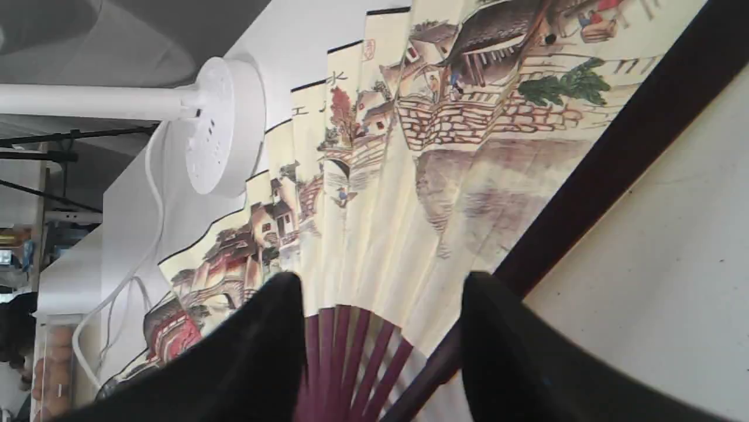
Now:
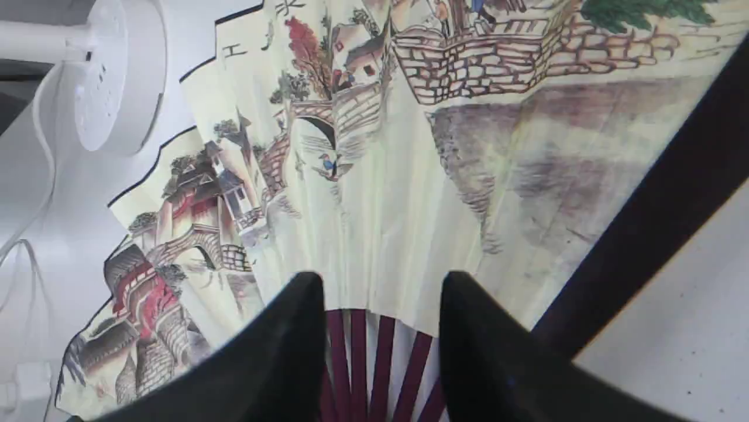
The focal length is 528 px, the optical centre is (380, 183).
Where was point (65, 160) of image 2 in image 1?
[173, 204]
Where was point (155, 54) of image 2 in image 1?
[256, 109]
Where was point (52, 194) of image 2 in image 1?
[162, 235]
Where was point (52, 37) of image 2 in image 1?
[171, 100]
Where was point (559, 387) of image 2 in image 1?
on the gripper
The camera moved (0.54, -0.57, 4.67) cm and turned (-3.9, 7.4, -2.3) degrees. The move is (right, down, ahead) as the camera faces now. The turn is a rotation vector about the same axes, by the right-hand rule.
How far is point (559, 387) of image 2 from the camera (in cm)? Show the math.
Match in image 1: it moves with the camera, so can't triangulate
Depth ≈ 6.9 cm
